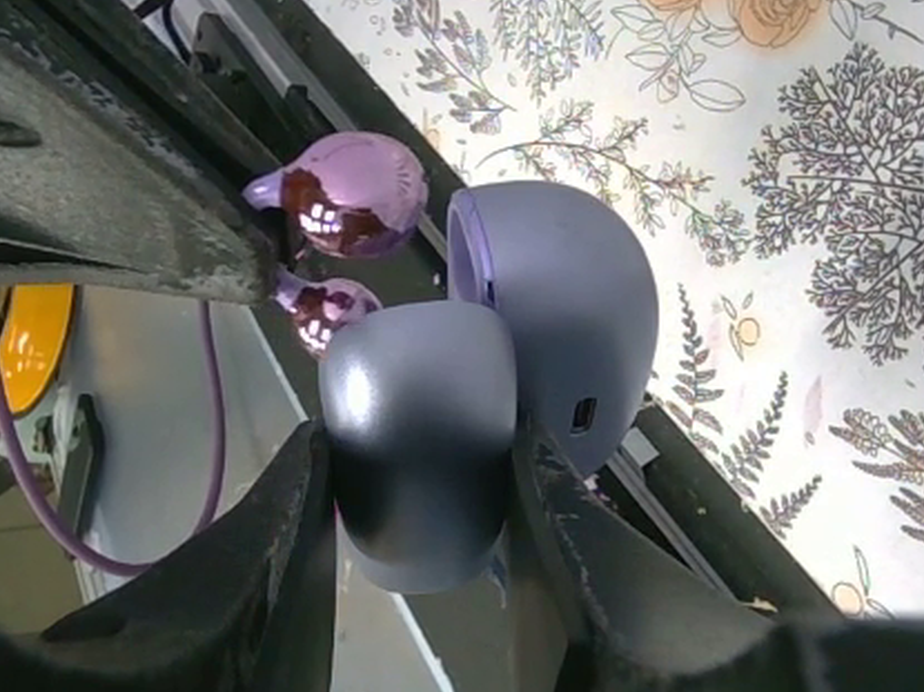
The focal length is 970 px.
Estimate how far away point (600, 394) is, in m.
0.137
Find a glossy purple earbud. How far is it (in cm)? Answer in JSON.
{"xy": [350, 188], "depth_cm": 12.1}
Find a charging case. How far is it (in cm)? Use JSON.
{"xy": [546, 252], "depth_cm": 13.1}
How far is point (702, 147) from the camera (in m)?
0.278
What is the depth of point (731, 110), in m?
0.269
